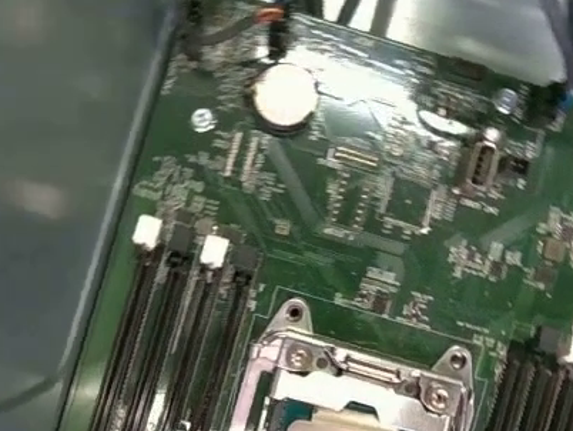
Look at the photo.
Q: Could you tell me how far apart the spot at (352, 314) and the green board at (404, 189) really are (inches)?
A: As the crow flies, the spot at (352, 314) to the green board at (404, 189) is 1.8 in.
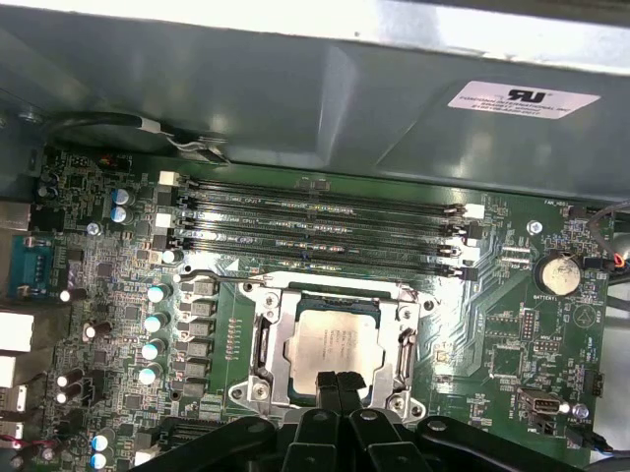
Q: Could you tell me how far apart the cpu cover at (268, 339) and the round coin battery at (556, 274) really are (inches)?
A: As the crow flies, the cpu cover at (268, 339) to the round coin battery at (556, 274) is 6.0 in.
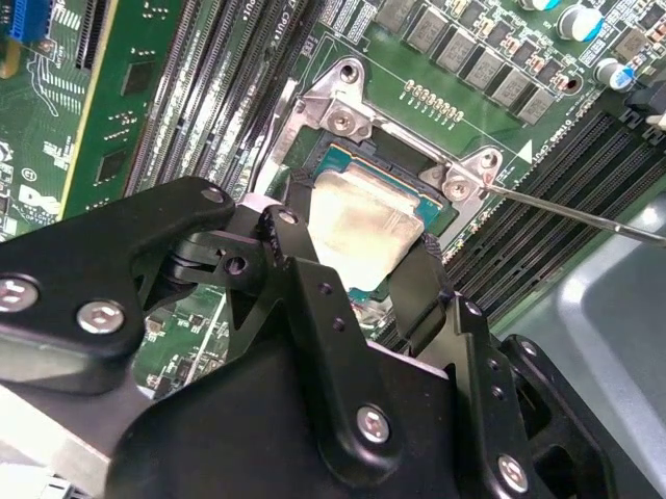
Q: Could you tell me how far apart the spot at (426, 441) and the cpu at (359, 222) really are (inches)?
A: As the crow flies, the spot at (426, 441) to the cpu at (359, 222) is 3.3 in.
